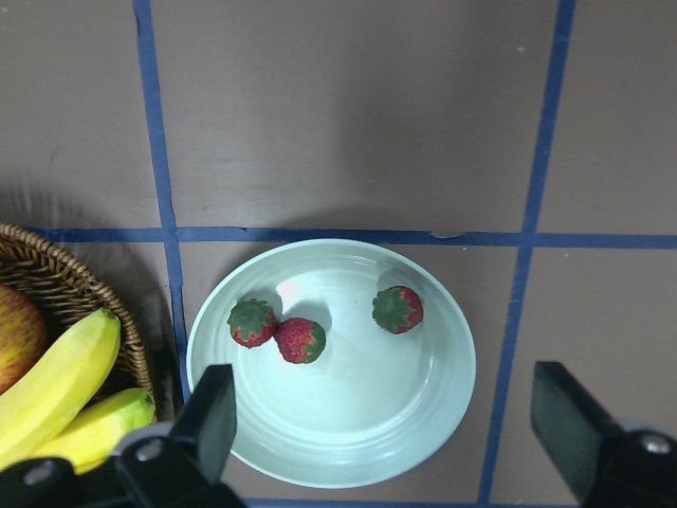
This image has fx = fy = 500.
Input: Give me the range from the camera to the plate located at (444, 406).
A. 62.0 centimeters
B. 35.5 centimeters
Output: B.
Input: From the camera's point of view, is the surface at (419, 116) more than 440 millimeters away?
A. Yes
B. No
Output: B.
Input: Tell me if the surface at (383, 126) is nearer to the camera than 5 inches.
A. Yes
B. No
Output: B.
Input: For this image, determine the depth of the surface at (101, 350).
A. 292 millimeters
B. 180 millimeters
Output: A.
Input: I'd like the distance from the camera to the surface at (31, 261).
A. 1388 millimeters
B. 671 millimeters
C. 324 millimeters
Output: C.
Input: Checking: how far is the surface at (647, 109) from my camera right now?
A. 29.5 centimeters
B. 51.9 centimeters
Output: A.
